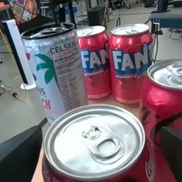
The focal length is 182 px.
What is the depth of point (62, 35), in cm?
16.9
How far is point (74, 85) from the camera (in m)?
0.197
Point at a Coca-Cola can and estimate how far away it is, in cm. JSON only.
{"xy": [94, 157], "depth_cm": 8.7}
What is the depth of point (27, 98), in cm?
240.9
